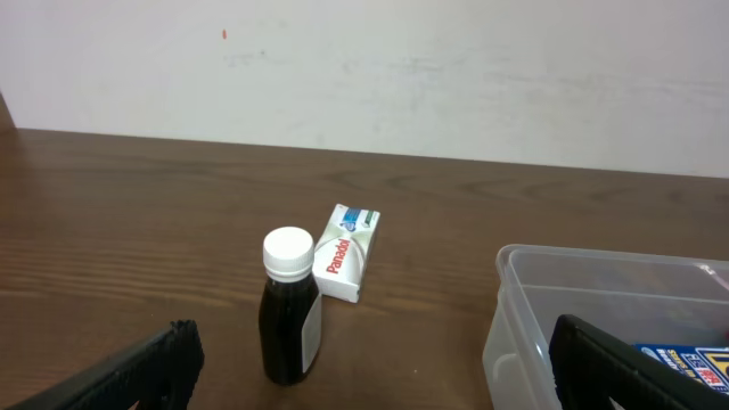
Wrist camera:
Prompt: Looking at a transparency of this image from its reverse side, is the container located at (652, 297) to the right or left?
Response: Left

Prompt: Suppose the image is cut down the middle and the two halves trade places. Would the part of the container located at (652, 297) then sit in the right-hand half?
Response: No

